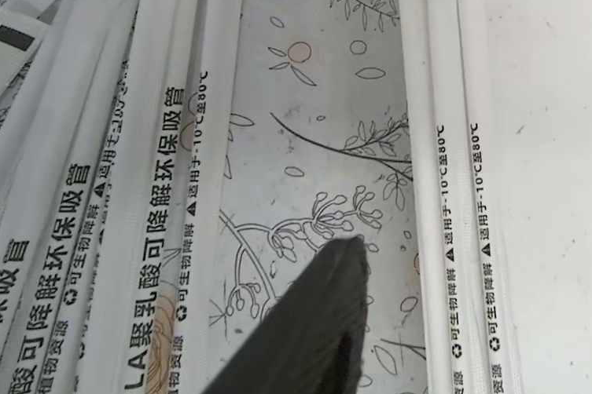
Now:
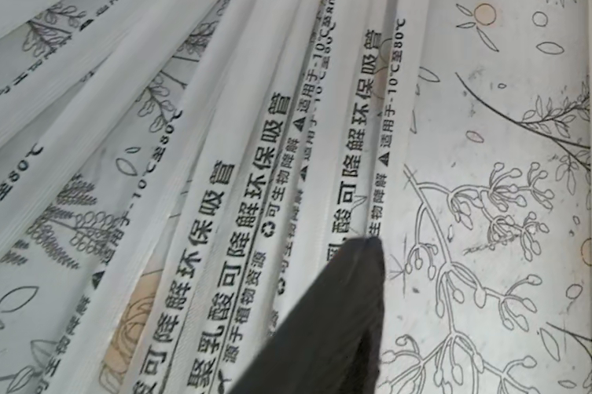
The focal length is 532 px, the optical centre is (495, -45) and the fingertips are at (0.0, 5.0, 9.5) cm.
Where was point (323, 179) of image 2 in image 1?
[123, 239]
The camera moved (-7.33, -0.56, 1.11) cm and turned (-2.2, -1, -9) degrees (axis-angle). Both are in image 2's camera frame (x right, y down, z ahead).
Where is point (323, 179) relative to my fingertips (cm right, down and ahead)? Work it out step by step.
Match in image 1: (123, 239)
Lens distortion: small
Corrected for the turn = (123, 239) rotated by (2.2, 1, 9) degrees = (106, 151)
Disparity in x = 106 − 323 = -217 px
Pixels from centre = 106 − 495 = -389 px
Depth = (focal length × move right − pixels from centre × move ahead) ÷ disparity = (532 × (-7.33) − (-389) × 1.11) ÷ (-217) = (-3899.56 − (-431.79)) ÷ (-217) = -3467.77 ÷ (-217) = 16.0 cm
Right of the camera ≈ -5.2 cm
Down from the camera ≈ 6.3 cm
From the fingertips = (right, down, depth) − fingertips = (-5.2, 6.3, 16.0) − (0.0, 5.0, 9.5) = (-5.2, 1.3, 6.5) cm
Between the fingers? no
